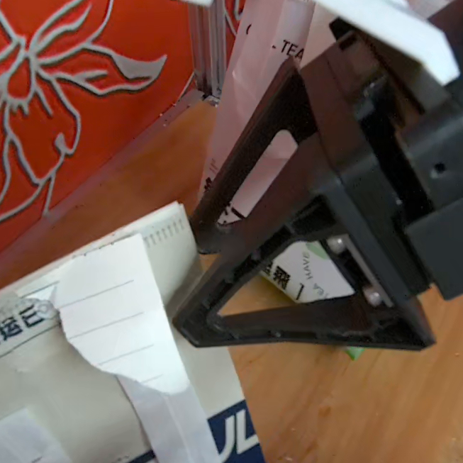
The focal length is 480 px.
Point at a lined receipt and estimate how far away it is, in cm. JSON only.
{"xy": [107, 296], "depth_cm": 14.9}
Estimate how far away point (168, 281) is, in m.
0.17
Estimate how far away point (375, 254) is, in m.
0.13
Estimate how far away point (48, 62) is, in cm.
47.7
